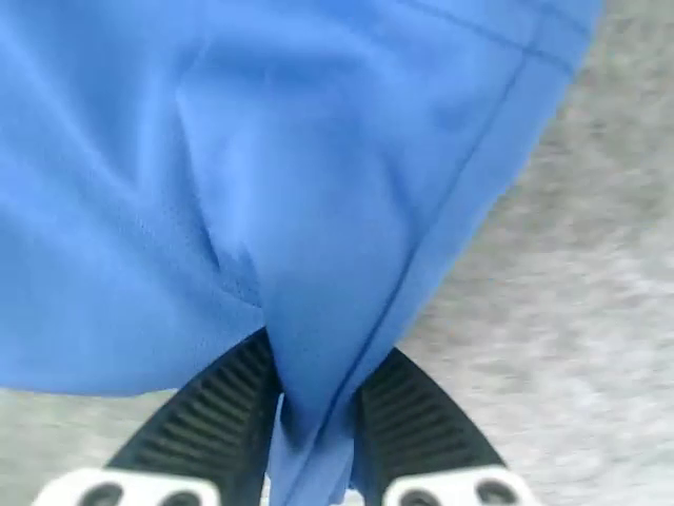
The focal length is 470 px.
How much further from the camera does point (541, 342) appear to be than point (640, 187)?
A: 1.2 centimeters
B: 0.6 centimeters
C: 2.4 centimeters
-> C
What's the distance from my viewpoint to point (642, 175)?
A: 46.8 centimeters
B: 25.7 centimeters
C: 14.1 centimeters
-> C
In this picture, how far from the camera is point (561, 218)?
A: 14.7 centimeters
B: 29.7 centimeters
-> A
